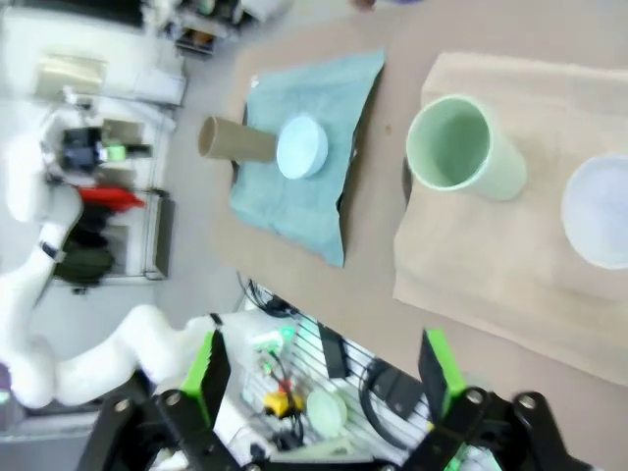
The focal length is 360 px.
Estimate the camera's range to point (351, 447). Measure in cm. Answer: 76.4 centimeters.
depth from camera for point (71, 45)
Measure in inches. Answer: Close to 109.7 inches.
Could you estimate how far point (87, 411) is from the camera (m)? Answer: It's 3.201 meters away.
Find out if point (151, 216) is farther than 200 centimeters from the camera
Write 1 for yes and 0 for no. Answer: 1
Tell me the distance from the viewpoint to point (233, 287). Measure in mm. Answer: 2689 millimeters.
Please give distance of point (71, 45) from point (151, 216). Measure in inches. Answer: ~90.3 inches
